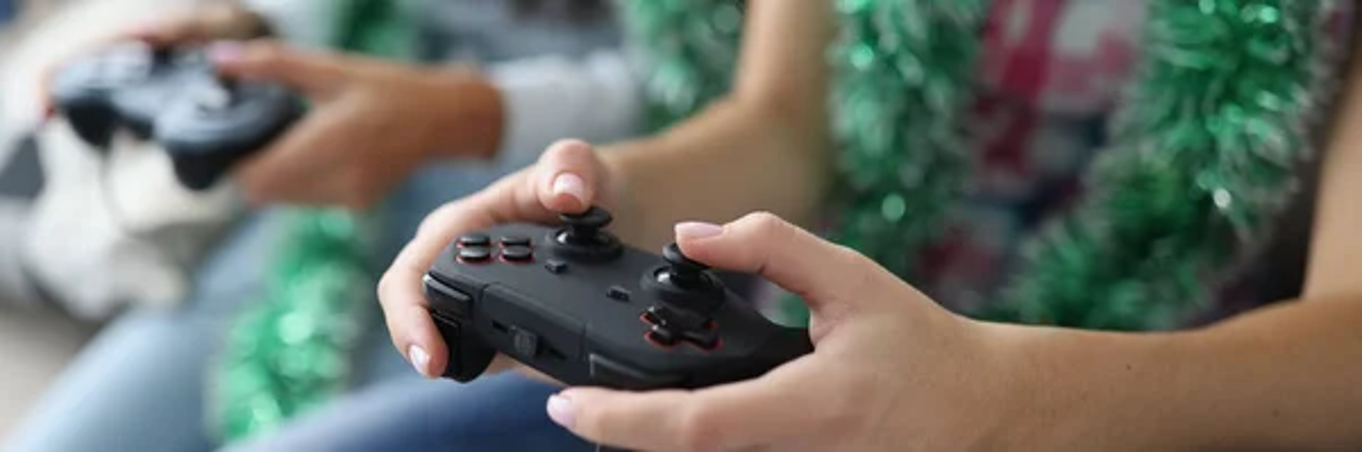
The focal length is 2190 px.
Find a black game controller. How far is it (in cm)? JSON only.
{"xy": [598, 312], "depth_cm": 74.6}
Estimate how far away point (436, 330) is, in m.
0.777
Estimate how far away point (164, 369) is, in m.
1.074
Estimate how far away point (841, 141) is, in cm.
96.8
